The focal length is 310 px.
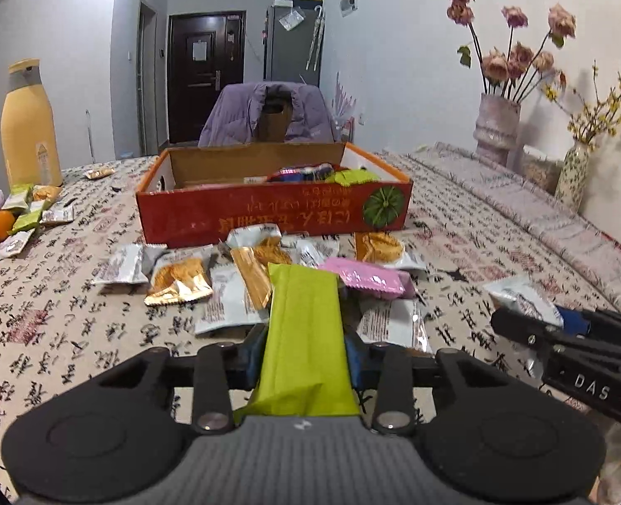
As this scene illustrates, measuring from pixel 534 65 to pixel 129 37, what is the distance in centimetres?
333.9

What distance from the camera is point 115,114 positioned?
220.6cm

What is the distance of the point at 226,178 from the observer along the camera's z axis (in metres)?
0.521

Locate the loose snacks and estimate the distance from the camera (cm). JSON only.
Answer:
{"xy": [231, 277], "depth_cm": 24.8}

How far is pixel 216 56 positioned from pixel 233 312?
4.852 metres

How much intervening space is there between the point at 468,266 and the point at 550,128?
66.8 cm

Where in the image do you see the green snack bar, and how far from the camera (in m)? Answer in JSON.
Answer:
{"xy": [307, 331], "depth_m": 0.123}

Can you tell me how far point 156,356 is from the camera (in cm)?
8.5

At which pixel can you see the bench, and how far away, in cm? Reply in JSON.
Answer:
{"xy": [57, 310], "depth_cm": 21.8}

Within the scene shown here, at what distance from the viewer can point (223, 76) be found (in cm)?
400.9

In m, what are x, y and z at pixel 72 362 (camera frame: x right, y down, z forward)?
(-0.183, 0.085, 0.175)

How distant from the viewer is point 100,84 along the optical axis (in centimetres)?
193.3

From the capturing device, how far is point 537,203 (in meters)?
0.559

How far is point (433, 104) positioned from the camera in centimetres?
118.1

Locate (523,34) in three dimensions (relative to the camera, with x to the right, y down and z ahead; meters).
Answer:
(0.639, -0.650, 0.580)

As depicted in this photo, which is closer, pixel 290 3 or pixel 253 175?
pixel 253 175

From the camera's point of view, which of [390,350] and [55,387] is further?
[55,387]

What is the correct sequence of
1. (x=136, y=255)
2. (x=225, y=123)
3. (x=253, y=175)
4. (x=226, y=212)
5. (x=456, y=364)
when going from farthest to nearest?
(x=225, y=123), (x=253, y=175), (x=226, y=212), (x=136, y=255), (x=456, y=364)

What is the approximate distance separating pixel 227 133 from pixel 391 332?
119.4cm

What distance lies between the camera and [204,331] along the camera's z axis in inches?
8.66
